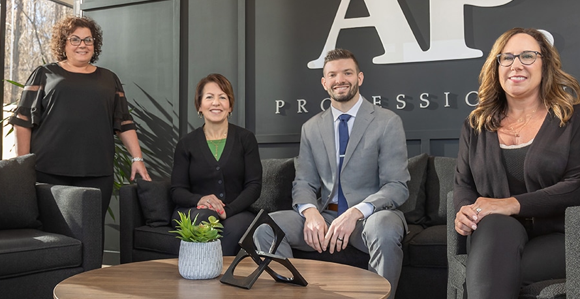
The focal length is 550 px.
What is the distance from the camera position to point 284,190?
335 centimetres

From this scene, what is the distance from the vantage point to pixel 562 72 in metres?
2.08

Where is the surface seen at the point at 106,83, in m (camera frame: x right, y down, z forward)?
(-1.10, -0.39, 3.32)

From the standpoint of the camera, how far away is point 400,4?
3641mm

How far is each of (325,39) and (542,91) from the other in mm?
1952

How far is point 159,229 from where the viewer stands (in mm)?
3013

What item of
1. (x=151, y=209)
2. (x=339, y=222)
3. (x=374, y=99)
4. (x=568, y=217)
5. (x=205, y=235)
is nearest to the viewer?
(x=568, y=217)

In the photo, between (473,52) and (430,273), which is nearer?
(430,273)

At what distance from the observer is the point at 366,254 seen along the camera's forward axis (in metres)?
2.58

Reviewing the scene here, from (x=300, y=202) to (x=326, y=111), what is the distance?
22.5 inches

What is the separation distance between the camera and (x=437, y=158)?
3192 mm

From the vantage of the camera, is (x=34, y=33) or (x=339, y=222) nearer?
(x=339, y=222)

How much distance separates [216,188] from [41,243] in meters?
0.92

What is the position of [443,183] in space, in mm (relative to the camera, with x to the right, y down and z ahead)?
(870, 191, 3100)

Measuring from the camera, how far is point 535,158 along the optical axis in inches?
76.4

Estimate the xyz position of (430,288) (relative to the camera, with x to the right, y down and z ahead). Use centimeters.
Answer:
(67, 66, 261)

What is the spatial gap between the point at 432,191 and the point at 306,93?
3.99 ft

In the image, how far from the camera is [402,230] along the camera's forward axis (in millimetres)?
2518

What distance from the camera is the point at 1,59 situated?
13.1ft

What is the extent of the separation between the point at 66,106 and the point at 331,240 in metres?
1.71

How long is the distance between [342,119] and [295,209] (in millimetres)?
534

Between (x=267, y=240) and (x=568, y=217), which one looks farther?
(x=267, y=240)

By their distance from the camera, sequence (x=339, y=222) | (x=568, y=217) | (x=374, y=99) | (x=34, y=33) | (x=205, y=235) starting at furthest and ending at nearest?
(x=34, y=33)
(x=374, y=99)
(x=339, y=222)
(x=205, y=235)
(x=568, y=217)
